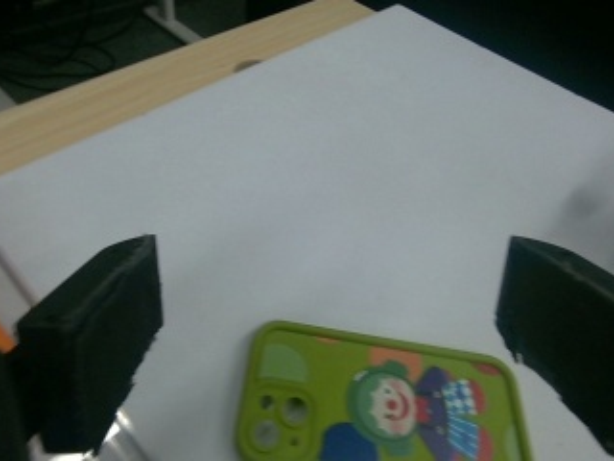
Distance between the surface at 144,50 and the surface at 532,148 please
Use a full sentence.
The estimated distance from the surface at 532,148 to the surface at 144,50 is 62.8 in.
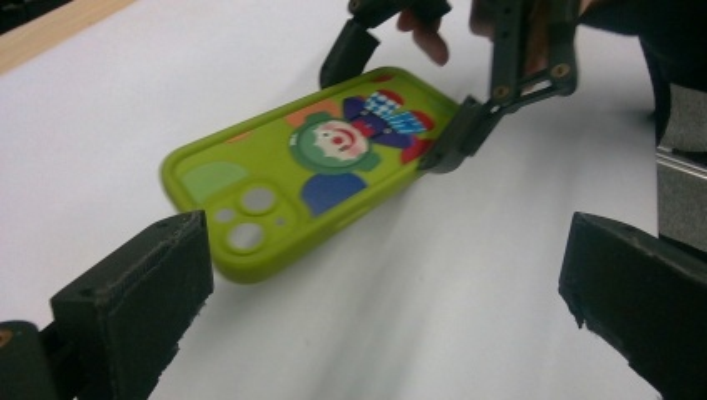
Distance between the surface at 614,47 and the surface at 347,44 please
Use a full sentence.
The estimated distance from the surface at 347,44 to the surface at 614,47 is 12.6 in.
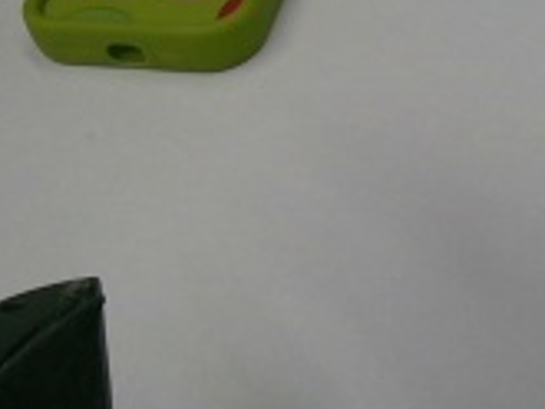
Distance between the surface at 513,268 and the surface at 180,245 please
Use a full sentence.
The estimated distance from the surface at 180,245 to the surface at 513,268 is 3.2 in.
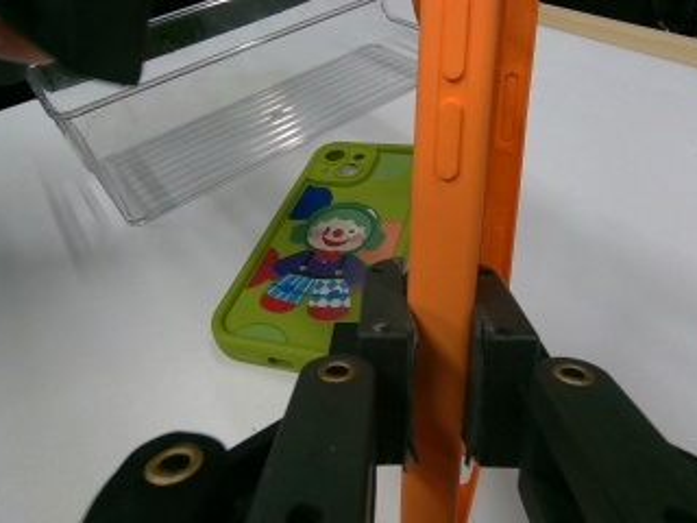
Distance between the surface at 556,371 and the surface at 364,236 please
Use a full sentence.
The estimated distance from the surface at 364,236 to the surface at 556,371 is 6.7 in.
